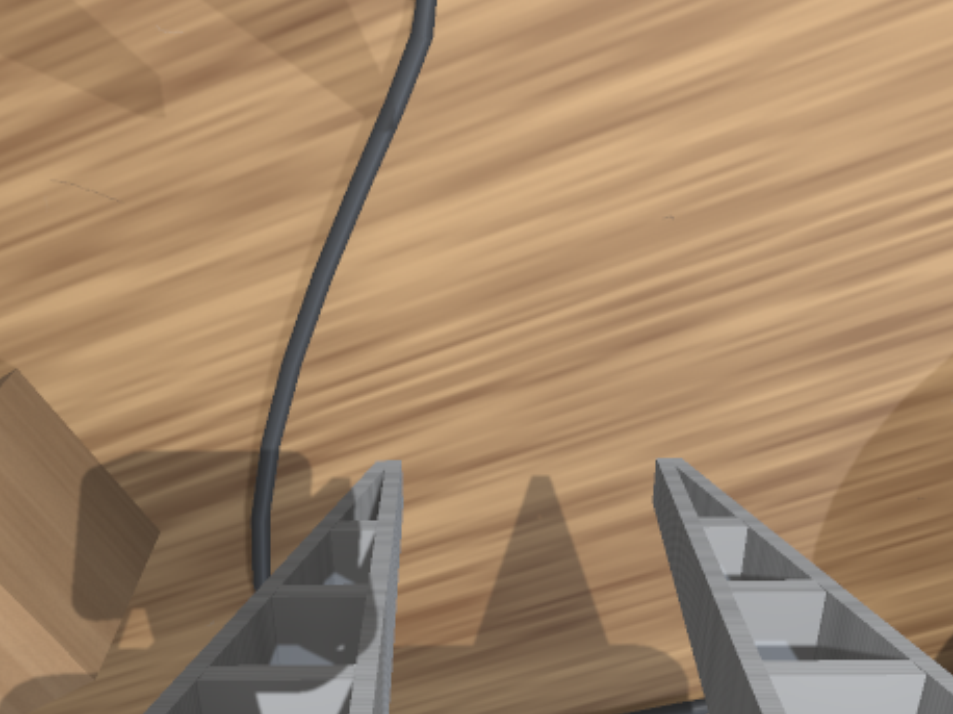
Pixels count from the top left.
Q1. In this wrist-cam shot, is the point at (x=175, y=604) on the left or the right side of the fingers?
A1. left

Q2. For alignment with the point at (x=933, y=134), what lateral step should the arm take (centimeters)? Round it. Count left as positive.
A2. -9

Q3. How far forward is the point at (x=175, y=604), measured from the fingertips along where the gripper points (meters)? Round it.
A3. 0.08

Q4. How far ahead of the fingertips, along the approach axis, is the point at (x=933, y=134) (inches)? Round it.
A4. 3

